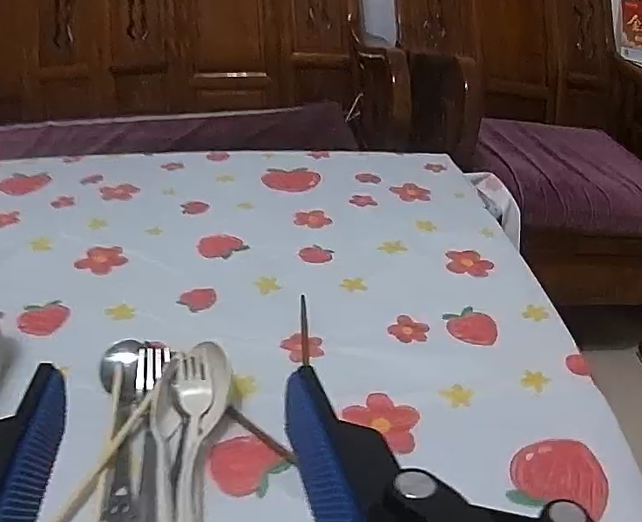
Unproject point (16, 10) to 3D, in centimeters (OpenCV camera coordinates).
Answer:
(-83.7, -73.7, 124.5)

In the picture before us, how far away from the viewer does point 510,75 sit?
140.3cm

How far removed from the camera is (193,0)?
1291 mm

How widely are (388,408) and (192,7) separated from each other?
126.0cm

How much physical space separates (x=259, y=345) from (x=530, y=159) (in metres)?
0.88

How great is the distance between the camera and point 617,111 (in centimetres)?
137.0

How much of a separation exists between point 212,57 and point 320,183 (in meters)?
0.81

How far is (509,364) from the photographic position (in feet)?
1.41

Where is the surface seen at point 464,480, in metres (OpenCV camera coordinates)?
(0.102, 0.142, 0.329)

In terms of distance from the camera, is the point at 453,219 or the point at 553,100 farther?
the point at 553,100

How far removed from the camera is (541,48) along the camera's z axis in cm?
137.9

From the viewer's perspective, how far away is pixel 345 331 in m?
0.46

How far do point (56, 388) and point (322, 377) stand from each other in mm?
314

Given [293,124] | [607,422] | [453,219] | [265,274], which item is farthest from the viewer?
[293,124]

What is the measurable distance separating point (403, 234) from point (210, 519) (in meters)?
0.39

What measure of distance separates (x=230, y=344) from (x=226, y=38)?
1123mm

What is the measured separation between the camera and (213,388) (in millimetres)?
368

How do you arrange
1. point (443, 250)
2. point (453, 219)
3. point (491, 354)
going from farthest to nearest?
point (453, 219) > point (443, 250) > point (491, 354)

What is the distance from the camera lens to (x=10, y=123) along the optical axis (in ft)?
4.38

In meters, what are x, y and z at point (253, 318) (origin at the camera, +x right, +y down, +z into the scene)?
(-0.058, 0.050, 0.462)

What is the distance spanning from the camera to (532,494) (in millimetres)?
318

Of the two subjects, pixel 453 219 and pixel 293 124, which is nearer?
pixel 453 219

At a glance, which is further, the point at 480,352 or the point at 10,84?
the point at 10,84
